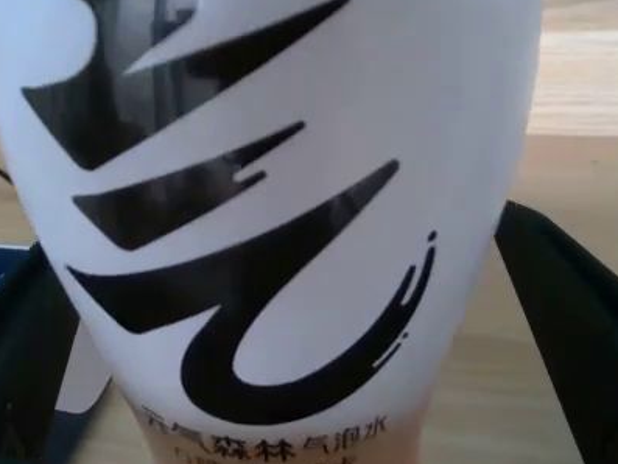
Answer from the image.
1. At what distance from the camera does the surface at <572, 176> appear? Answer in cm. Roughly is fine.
about 34 centimeters
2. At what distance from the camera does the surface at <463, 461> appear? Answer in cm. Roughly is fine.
about 18 centimeters
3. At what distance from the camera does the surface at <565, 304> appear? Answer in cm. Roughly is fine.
about 10 centimeters
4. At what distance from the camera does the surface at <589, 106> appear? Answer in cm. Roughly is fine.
about 38 centimeters
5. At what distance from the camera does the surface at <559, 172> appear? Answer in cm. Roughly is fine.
about 35 centimeters
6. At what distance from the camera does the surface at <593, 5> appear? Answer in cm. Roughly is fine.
about 34 centimeters
